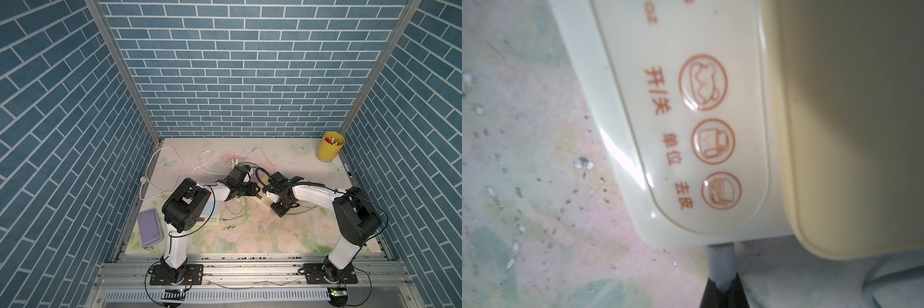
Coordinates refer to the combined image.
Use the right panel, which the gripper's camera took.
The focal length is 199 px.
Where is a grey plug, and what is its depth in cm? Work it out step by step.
Position in the image: (719, 258)
Edges: (708, 269), (736, 267)
Size in the image = sqrt((736 - 708)^2 + (269 - 267)^2) = 28 px
Actual size: about 1.2 cm
Distance from the camera = focal length * actual size / size in the image = 199 * 1.2 / 28 = 8.5 cm
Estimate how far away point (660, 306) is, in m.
0.111
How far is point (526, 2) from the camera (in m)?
0.063
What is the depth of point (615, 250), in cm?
9.8
